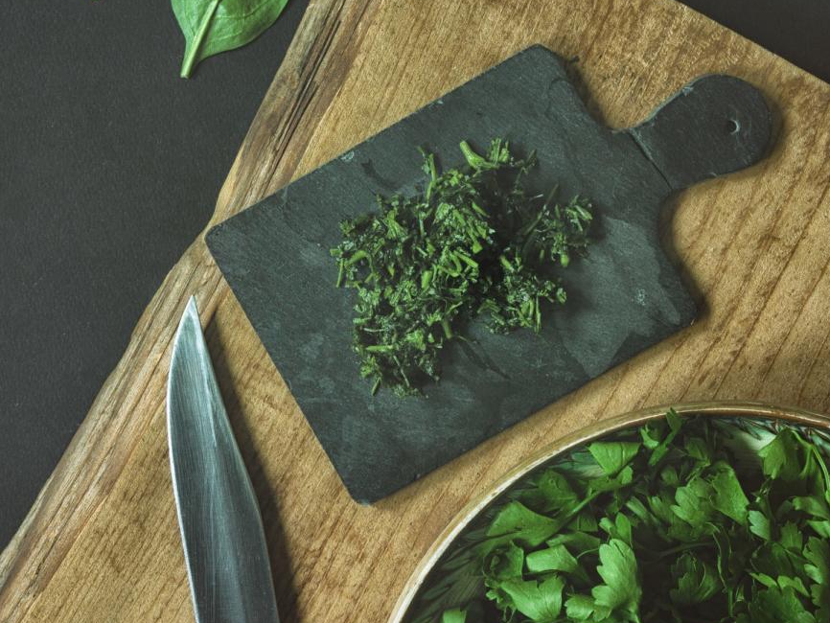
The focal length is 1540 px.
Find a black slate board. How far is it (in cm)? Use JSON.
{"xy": [485, 360], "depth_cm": 58.9}
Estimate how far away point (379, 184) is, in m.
0.594
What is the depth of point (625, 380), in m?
0.594
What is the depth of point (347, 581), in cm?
58.7
